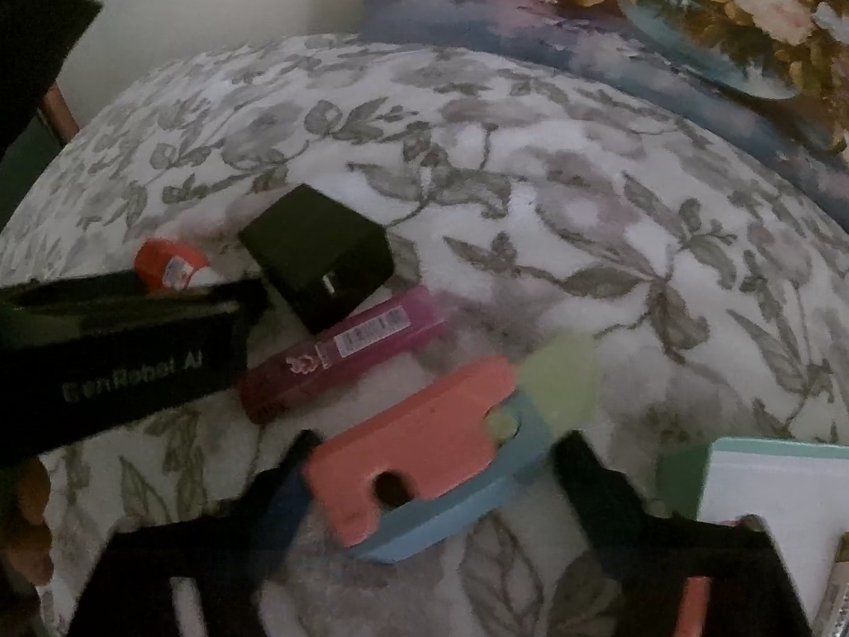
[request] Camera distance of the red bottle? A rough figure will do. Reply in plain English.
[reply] The estimated depth of the red bottle from the camera is 13 cm.
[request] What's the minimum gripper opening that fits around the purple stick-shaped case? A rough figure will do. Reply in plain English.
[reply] Edge to edge, the purple stick-shaped case spans 2 cm.
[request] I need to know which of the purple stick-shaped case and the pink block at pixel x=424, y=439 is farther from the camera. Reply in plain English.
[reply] Comparing the purple stick-shaped case with the pink block at pixel x=424, y=439, the object at greater depth is the purple stick-shaped case.
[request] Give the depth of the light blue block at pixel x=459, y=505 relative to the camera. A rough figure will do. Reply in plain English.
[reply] The range from the camera to the light blue block at pixel x=459, y=505 is 9 cm.
